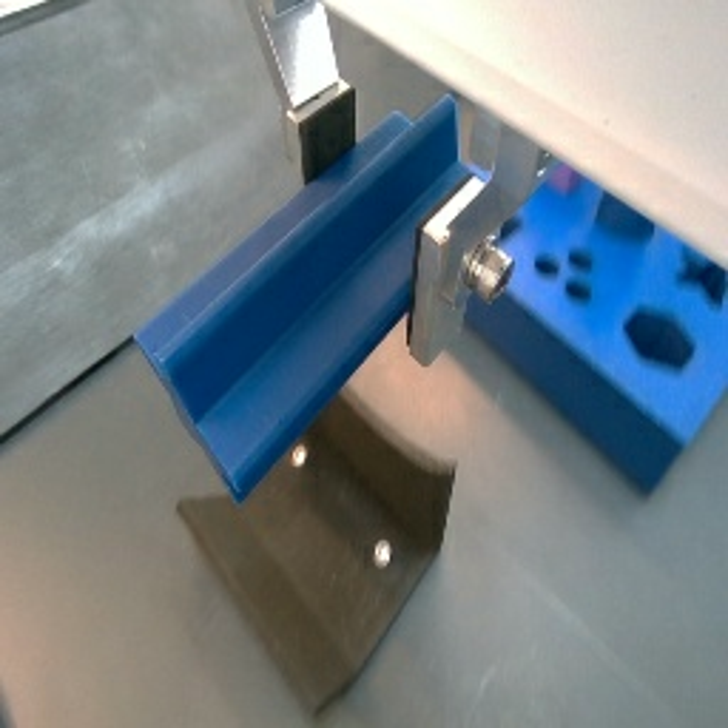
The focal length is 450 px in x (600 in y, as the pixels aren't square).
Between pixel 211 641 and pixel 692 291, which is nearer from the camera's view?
pixel 211 641

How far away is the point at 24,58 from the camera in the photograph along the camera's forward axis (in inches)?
13.77

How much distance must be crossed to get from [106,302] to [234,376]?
31.2cm

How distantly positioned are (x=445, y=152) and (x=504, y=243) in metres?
0.222

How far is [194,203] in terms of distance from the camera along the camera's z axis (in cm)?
40.3

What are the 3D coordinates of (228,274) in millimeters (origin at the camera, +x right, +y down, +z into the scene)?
(-32, -17, 111)

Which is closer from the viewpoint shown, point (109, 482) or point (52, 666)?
point (52, 666)

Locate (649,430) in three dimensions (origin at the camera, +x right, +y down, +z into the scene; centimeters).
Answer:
(17.9, 3.1, 26.7)

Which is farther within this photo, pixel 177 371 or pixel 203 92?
pixel 203 92

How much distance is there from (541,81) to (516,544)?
0.834 ft

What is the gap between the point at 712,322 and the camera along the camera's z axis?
295 millimetres

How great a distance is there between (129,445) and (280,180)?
0.777ft

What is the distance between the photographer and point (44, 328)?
1.128 ft

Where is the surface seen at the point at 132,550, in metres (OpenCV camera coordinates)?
(-0.145, 0.091, 0.285)

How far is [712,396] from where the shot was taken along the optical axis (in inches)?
10.45

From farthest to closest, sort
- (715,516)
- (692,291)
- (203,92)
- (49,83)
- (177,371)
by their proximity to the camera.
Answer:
(203,92)
(49,83)
(692,291)
(715,516)
(177,371)

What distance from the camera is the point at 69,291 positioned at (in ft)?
1.158

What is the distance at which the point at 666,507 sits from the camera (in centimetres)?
28.5

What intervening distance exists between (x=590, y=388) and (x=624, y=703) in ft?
0.449

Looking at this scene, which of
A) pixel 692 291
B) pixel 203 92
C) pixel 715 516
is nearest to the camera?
pixel 715 516

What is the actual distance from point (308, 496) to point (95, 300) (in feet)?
0.727

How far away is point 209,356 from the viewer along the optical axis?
10.4cm

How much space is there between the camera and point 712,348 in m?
0.284
